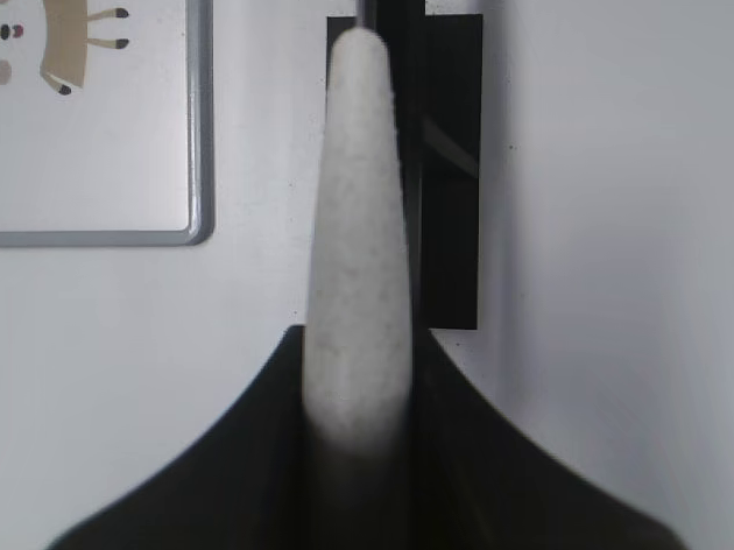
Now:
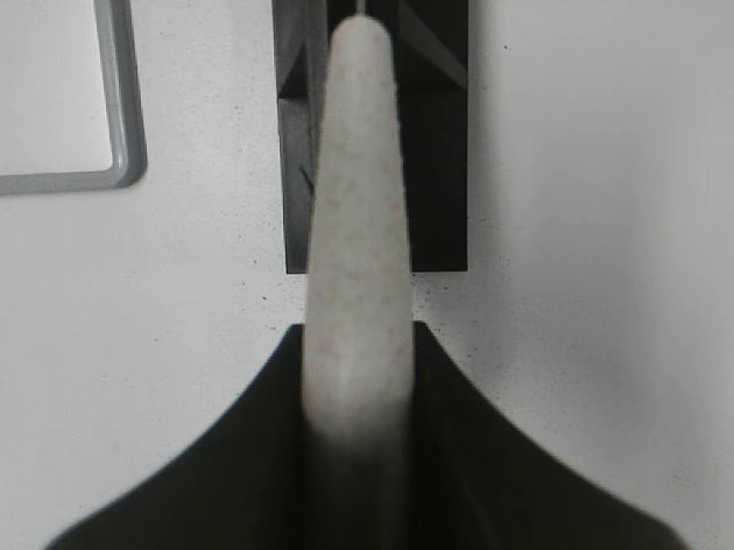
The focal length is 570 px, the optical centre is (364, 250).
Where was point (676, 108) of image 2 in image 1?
[654, 202]
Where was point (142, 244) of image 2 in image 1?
[204, 292]
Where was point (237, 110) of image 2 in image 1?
[291, 187]
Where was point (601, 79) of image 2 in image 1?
[590, 176]
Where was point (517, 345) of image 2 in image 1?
[519, 398]
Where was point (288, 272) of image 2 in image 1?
hidden
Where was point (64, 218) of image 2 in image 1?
[143, 268]
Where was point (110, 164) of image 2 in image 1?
[185, 226]
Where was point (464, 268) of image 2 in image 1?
[475, 326]
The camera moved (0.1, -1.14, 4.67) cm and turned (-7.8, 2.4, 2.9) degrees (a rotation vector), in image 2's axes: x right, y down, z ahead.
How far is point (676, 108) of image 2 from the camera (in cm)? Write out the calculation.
Match in image 1: (654, 202)
Lens distortion: small
With the camera's turn undone = (654, 202) rotated by (7.8, -2.4, -2.9) degrees = (626, 110)
Shift in x = 626 - 676 = -50 px
Pixels from centre = 626 - 364 = 262 px
Depth = (focal length * move right - pixels from centre * move ahead) / shift = (570 * 0.1 - 262 * 4.67) / (-50) = (57 - 1223.54) / (-50) = -1166.54 / (-50) = 23.3 cm
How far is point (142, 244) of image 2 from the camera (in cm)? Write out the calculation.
Match in image 1: (204, 292)
Lens distortion: small
With the camera's turn undone = (204, 292) rotated by (7.8, -2.4, -2.9) degrees = (179, 223)
Shift in x = 179 - 142 = 37 px
Pixels from centre = 179 - 364 = -185 px
Depth = (focal length * move right - pixels from centre * move ahead) / shift = (570 * 0.1 - (-185) * 4.67) / 37 = (57 - (-863.95)) / 37 = 920.95 / 37 = 24.9 cm
